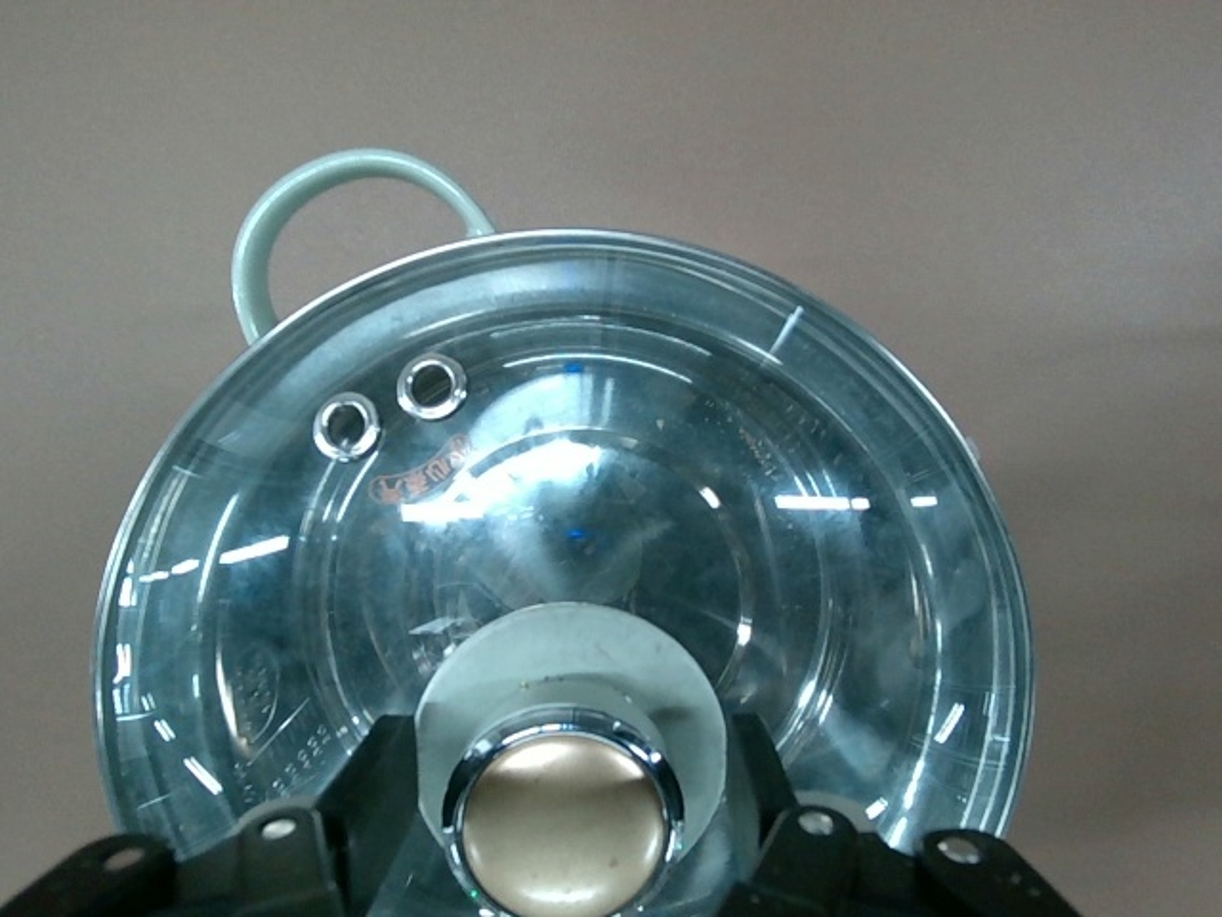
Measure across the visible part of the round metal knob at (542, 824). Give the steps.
True size ≈ 3.7 cm
Edges: (453, 824), (667, 824)
Apparent size = 667 - 453 = 214 px
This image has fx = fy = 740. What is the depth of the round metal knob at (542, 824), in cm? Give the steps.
Depth = focal length × true size / apparent size = 740 × 3.7 / 214 = 12.8 cm
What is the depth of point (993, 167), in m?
0.319
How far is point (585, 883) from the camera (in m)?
0.123
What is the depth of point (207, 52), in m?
0.298
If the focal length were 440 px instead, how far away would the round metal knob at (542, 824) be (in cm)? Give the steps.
Depth = focal length × true size / apparent size = 440 × 3.7 / 214 = 7.6 cm
